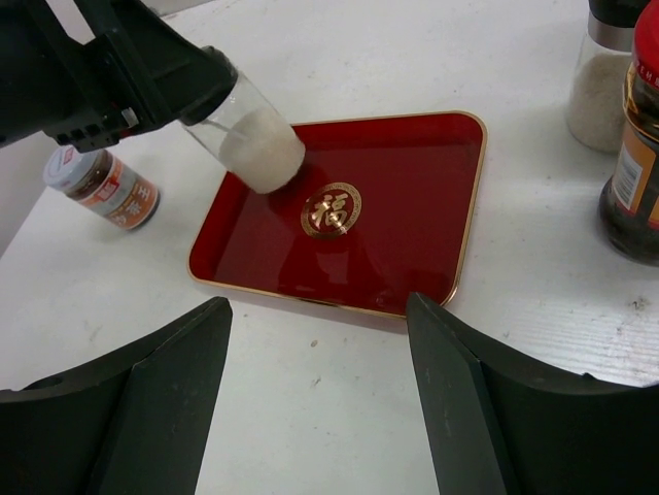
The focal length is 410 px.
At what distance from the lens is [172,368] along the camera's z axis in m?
0.095

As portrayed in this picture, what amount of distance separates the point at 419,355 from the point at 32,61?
220 mm

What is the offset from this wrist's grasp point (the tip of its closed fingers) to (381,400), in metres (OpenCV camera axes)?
(0.037, 0.075, 0.106)

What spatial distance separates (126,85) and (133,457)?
0.635 ft

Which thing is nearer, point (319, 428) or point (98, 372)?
point (98, 372)

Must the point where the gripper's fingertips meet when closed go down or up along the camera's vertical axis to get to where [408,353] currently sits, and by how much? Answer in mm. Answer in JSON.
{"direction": "down", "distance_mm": 47}

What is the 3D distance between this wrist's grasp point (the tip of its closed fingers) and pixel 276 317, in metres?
0.177

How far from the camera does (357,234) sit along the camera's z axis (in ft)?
1.043

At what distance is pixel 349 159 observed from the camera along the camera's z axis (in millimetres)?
357

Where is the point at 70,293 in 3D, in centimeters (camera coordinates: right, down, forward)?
(-29.5, 4.8, 45.4)

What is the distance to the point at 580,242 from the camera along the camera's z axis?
0.246 meters

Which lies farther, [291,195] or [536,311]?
[291,195]

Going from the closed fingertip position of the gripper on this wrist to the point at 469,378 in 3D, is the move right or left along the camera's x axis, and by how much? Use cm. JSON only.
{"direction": "right", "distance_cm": 3.3}

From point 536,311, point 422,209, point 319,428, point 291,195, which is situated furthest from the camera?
point 291,195

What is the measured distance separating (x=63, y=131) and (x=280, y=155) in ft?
0.492

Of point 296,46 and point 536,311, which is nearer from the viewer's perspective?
point 536,311

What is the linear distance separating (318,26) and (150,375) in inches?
19.39

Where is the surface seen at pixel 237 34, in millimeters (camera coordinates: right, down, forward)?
(-131, -300, 558)

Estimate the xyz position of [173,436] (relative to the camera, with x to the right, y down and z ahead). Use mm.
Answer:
(-37, 44, 95)

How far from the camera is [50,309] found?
1.496 ft

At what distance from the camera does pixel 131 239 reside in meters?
0.449

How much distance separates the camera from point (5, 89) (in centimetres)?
18.4

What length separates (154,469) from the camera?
85mm

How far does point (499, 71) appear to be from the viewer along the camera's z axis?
33.2 centimetres

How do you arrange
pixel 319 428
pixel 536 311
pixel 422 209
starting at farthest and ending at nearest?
pixel 422 209 → pixel 319 428 → pixel 536 311

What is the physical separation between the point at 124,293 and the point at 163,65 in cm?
25.9

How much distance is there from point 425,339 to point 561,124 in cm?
24.6
